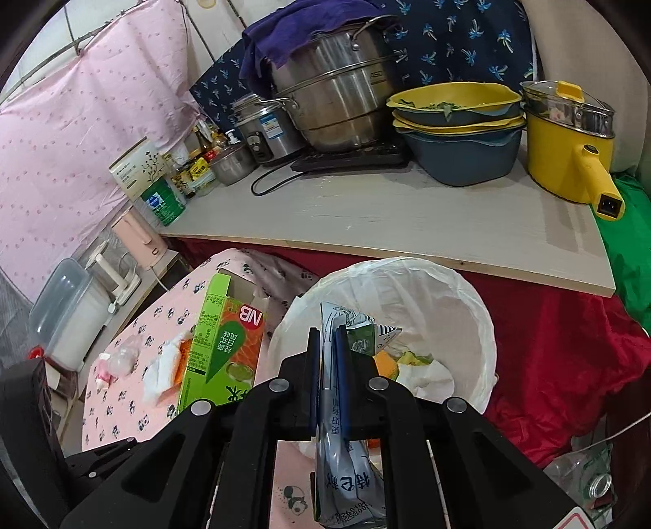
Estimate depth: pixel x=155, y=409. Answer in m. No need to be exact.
0.31

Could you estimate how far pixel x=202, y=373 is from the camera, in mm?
153

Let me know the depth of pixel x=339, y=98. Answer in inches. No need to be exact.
15

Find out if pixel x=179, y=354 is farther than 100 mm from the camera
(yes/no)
Yes

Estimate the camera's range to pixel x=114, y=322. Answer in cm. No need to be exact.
67

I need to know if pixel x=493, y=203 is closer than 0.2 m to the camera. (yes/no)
No

